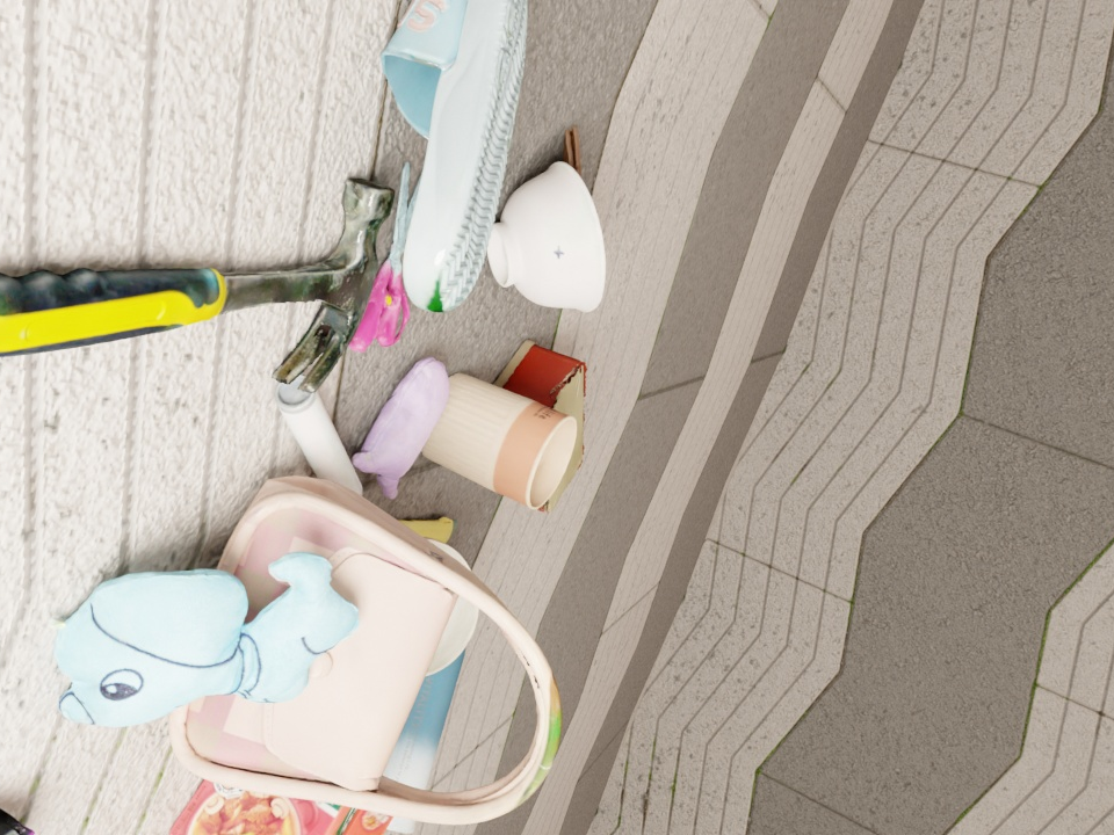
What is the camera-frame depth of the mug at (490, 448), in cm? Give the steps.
Edges: (439, 417), (566, 470)
Actual size across the view ≈ 11.5 cm
Size in pixels = √((566 − 439)² + (470 − 417)²) = 138 px
Focal length ≈ 1060 px
Depth = focal length × actual size / size in pixels = 1060 × 11.5 / 138 = 88.3 cm
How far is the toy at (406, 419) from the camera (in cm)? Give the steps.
Edges: (440, 361), (374, 476)
Actual size across the view ≈ 9.9 cm
Size in pixels = √((440 − 374)² + (476 − 361)²) = 133 px
Depth = focal length × actual size / size in pixels = 1060 × 9.9 / 133 = 78.9 cm
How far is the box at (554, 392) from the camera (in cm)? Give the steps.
Edges: (523, 341), (571, 479)
Actual size across the view ≈ 14.1 cm
Size in pixels = √((571 − 523)² + (479 − 341)²) = 146 px
Depth = focal length × actual size / size in pixels = 1060 × 14.1 / 146 = 102.4 cm
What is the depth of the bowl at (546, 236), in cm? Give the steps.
Edges: (557, 160), (557, 308)
Actual size across the view ≈ 11.4 cm
Size in pixels = 308 − 160 = 148 px
Depth = focal length × actual size / size in pixels = 1060 × 11.4 / 148 = 81.6 cm
